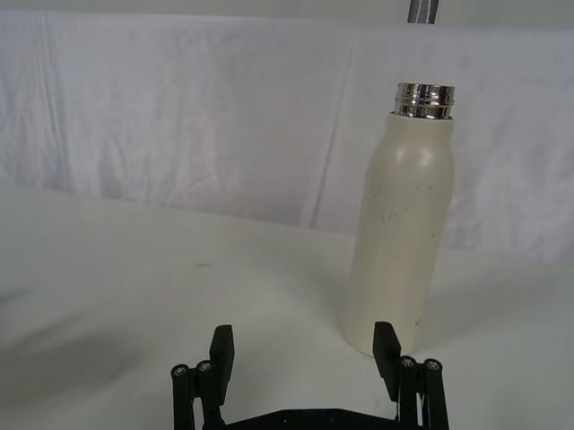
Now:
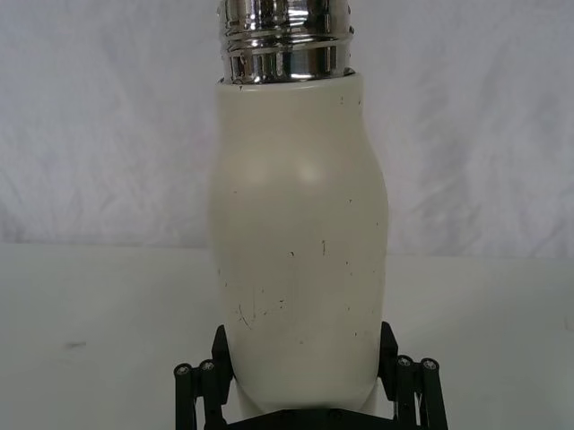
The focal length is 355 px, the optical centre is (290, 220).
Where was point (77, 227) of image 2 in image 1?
[166, 197]
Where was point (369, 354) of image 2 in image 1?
[434, 244]
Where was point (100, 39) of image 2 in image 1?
[225, 61]
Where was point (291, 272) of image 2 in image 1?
[415, 194]
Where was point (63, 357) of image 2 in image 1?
[197, 272]
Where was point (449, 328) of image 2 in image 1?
[456, 288]
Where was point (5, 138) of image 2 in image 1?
[129, 121]
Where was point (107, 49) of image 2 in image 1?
[228, 69]
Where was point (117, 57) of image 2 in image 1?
[234, 75]
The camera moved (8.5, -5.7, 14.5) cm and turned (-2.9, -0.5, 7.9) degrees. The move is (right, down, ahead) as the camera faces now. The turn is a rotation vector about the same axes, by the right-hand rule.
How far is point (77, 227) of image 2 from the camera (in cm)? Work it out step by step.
Match in image 1: (166, 197)
Lens distortion: small
Without the rotation = (166, 197) rotated by (2.9, 0.5, -7.9) degrees = (166, 196)
Parallax in x = 166 − 77 = 89 px
Pixels from centre = 166 − 290 = -124 px
Depth = (focal length × move right − pixels from centre × move ahead) ÷ parallax = (355 × 8.5 − (-124) × 14.5) ÷ 89 = (3017.5 − (-1798)) ÷ 89 = 4815.5 ÷ 89 = 54.1 cm
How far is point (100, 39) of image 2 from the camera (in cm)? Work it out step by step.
Match in image 1: (225, 61)
Lens distortion: small
Without the rotation = (225, 61) rotated by (2.9, 0.5, -7.9) degrees = (204, 50)
Parallax in x = 204 − 100 = 104 px
Pixels from centre = 204 − 290 = -86 px
Depth = (focal length × move right − pixels from centre × move ahead) ÷ parallax = (355 × 8.5 − (-86) × 14.5) ÷ 104 = (3017.5 − (-1247)) ÷ 104 = 4264.5 ÷ 104 = 41.0 cm
